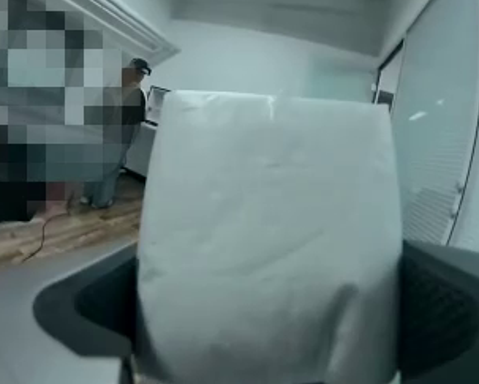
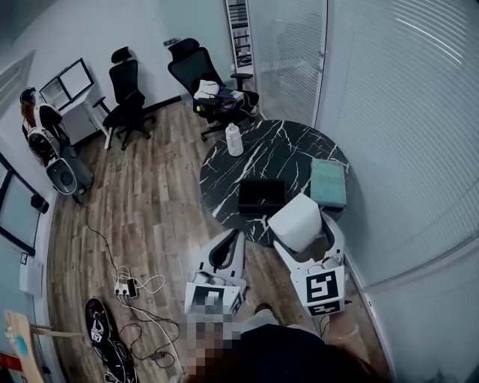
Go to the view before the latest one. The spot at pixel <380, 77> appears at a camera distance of 7.8 feet.
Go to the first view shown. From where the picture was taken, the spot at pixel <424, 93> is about 3.5 feet away.
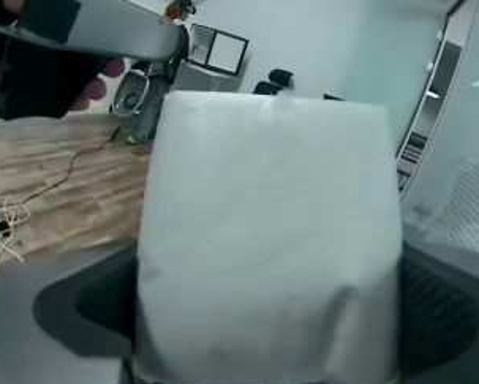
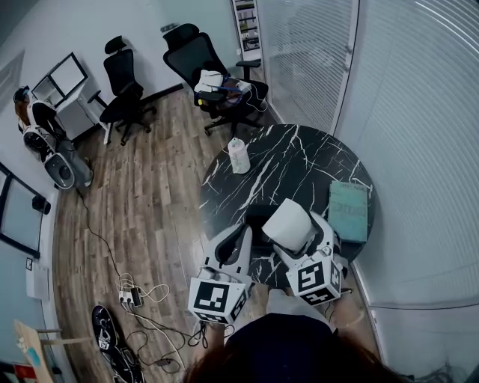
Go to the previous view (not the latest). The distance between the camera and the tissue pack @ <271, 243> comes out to 0.3 feet.
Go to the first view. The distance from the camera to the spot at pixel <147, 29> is 8.3 feet.
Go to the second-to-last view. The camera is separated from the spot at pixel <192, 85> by 10.5 feet.
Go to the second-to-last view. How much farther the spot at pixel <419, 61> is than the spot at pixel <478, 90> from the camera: 3.4 feet.
